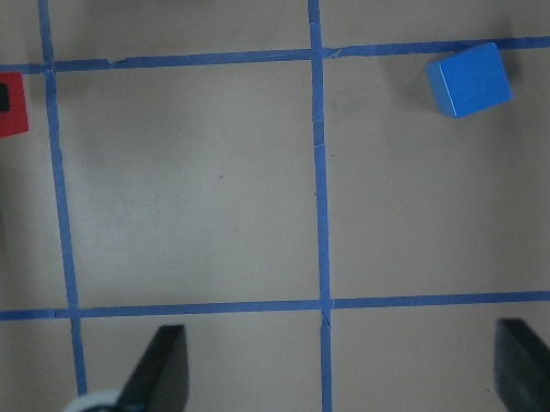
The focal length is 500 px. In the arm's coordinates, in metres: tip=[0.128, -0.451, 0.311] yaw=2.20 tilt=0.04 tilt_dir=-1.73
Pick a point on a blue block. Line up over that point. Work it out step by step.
Blue block: at (468, 82)
Going straight down, the gripper lands at: (322, 189)
Error right in the picture ~ 0.119 m
Error up in the picture ~ 0.094 m
Picture right, in the arm's axes = (cos(yaw), sin(yaw)) = (cos(2.20), sin(2.20)) = (-0.589, 0.808)
Picture up, in the arm's axes = (-sin(yaw), cos(yaw)) = (-0.808, -0.589)
Move = error right * picture right + error up * picture up = 0.119 * (-0.589, 0.808) + 0.094 * (-0.808, -0.589) = (-0.146, 0.041) m
Target = tip + move = (0.128, -0.451) + (-0.146, 0.041) = (-0.018, -0.410) m
Length of the move = sqrt((-0.146)**2 + 0.041**2) = 0.152 m
Lined up to begin with (within 0.02 m)? 0.152 >= 0.02, so no
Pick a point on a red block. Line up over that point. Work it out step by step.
Red block: at (12, 122)
Going straight down, the gripper lands at: (322, 189)
Error right in the picture ~ -0.244 m
Error up in the picture ~ 0.069 m
Picture right, in the arm's axes = (cos(yaw), sin(yaw)) = (cos(2.20), sin(2.20)) = (-0.589, 0.808)
Picture up, in the arm's axes = (-sin(yaw), cos(yaw)) = (-0.808, -0.589)
Move = error right * picture right + error up * picture up = -0.244 * (-0.589, 0.808) + 0.069 * (-0.808, -0.589) = (0.088, -0.238) m
Target = tip + move = (0.128, -0.451) + (0.088, -0.238) = (0.216, -0.689) m
Length of the move = sqrt(0.088**2 + (-0.238)**2) = 0.254 m
Lined up to begin with (within 0.02 m)? 0.254 >= 0.02, so no
